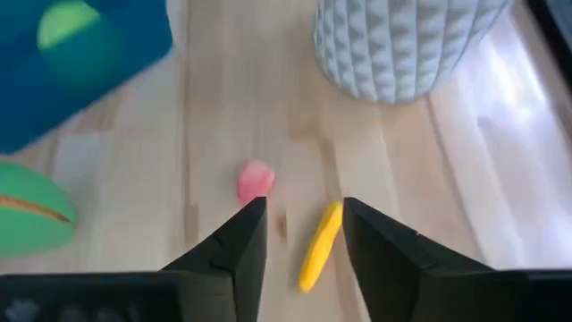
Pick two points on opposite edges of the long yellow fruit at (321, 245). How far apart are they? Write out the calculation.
True span ≈ 6.7 cm
Edge pixels: (303, 290), (339, 202)
Apparent span = √((339 − 303)² + (290 − 202)²) = 95 px
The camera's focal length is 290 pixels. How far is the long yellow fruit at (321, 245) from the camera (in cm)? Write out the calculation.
Depth = focal length × true span / apparent span = 290 × 6.7 / 95 = 20.5 cm
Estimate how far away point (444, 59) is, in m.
0.194
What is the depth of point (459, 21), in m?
0.162
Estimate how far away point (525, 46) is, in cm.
28.3
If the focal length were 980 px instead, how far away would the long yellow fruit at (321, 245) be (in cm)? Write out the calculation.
Depth = focal length × true span / apparent span = 980 × 6.7 / 95 = 69.1 cm
